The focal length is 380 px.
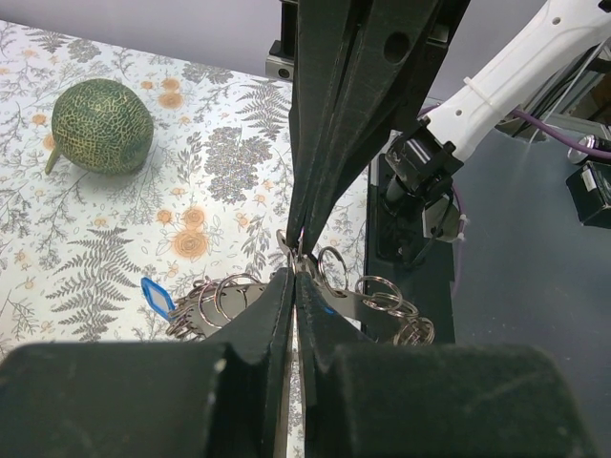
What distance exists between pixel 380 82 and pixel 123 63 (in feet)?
2.214

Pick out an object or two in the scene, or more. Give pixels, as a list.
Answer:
- small blue-headed key (155,297)

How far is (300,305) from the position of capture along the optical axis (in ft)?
0.344

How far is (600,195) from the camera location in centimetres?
59.5

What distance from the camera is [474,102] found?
418 mm

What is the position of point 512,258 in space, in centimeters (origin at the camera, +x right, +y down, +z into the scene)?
(32.6, 3.9, 56.6)

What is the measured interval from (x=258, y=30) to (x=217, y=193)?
1.074 feet

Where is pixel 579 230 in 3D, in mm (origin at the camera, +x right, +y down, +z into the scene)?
(469, -3, 617)

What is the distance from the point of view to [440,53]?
0.148 meters

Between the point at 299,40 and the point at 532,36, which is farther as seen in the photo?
the point at 532,36

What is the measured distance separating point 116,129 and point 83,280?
0.185m

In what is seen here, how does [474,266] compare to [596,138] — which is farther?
[596,138]

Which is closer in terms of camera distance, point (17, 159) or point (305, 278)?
point (305, 278)

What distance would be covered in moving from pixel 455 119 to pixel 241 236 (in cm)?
30.4

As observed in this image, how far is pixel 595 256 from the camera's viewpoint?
1.948ft

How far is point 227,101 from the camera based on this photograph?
64.5 centimetres

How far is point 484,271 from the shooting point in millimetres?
545

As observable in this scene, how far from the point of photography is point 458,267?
1.774 ft
